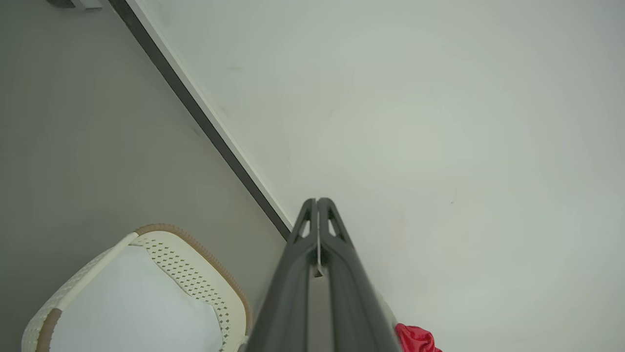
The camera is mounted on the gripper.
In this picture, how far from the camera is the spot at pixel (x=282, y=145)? 70.7 cm
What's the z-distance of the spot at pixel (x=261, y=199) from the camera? 83.3 cm
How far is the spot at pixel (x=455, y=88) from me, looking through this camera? 55.4 cm
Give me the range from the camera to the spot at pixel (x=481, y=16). 47.0 cm
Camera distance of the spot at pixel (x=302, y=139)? 68.6 cm
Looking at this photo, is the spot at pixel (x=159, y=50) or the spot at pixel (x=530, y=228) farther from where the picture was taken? the spot at pixel (x=530, y=228)
